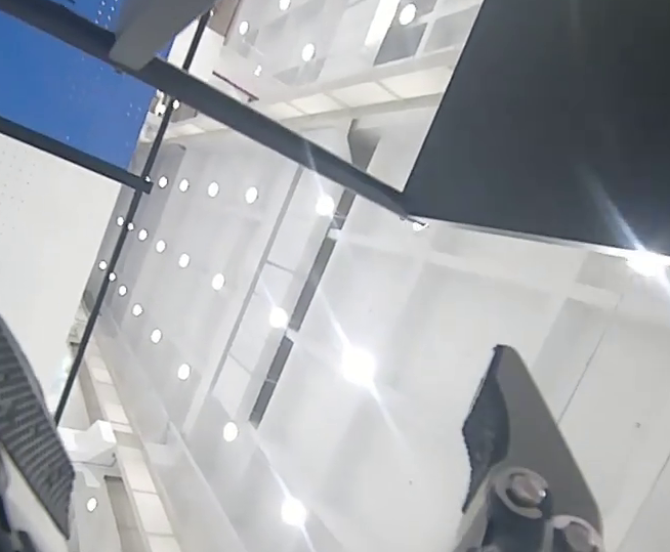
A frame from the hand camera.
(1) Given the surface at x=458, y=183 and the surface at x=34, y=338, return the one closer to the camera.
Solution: surface at x=458, y=183
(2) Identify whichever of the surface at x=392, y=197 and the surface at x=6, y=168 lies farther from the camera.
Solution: surface at x=6, y=168
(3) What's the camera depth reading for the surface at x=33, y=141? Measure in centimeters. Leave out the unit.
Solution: 186
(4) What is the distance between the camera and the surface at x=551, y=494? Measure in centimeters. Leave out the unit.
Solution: 9
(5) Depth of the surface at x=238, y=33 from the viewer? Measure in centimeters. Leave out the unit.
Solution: 684
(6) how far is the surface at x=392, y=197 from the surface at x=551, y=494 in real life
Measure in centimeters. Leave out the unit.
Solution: 49
